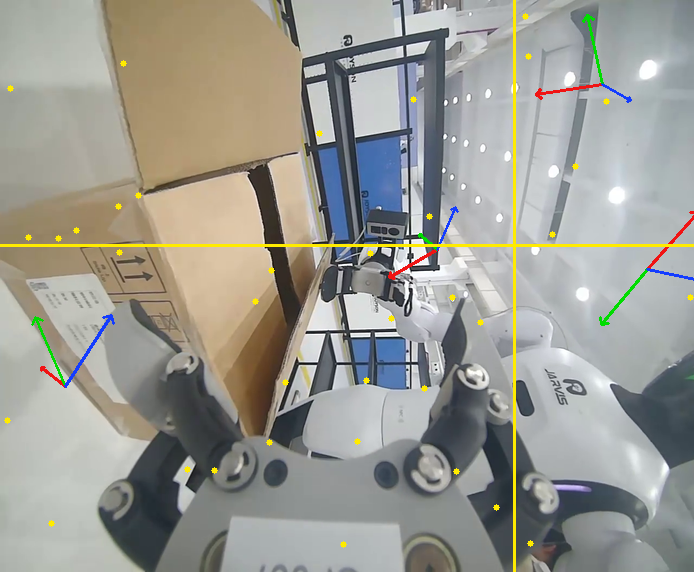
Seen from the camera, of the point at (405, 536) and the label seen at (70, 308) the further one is the label seen at (70, 308).
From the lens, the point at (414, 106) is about 8 ft away.
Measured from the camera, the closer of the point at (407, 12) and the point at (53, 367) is the point at (53, 367).
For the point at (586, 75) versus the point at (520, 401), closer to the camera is the point at (520, 401).
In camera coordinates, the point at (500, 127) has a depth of 16 ft.
